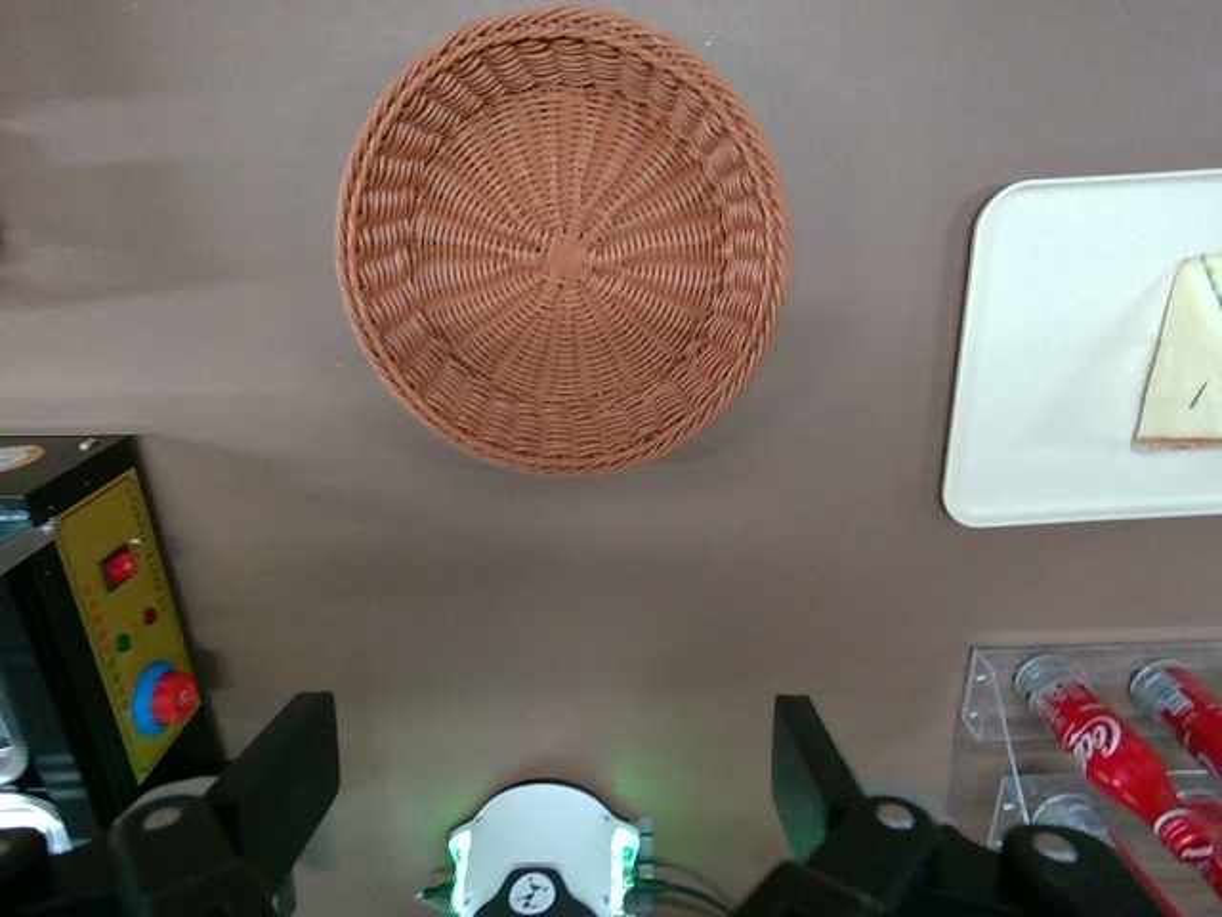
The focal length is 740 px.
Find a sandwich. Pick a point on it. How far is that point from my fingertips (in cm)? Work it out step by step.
Where the fingertips would meet: pixel (561, 706), depth ≈ 16.3 cm
Sandwich: pixel (1184, 358), depth ≈ 52.8 cm
Forward = object depth − fingertip depth = 52.8 − 16.3 = 36.5 cm
Right of the fingertips ≈ 42.0 cm
Down from the fingertips ≈ -13.2 cm
Straight-line distance = √(forward² + right² + down²) = √(36.5² + 42.0² + (-13.2)²) = 57.2 cm
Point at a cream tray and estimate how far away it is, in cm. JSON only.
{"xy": [1051, 346], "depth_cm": 55.6}
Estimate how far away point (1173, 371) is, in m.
0.540
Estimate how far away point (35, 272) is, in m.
0.530
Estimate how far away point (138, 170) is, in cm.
50.5
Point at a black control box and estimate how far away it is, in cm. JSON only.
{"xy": [126, 610], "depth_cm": 56.1}
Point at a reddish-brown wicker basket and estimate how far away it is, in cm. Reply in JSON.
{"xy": [562, 237], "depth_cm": 50.9}
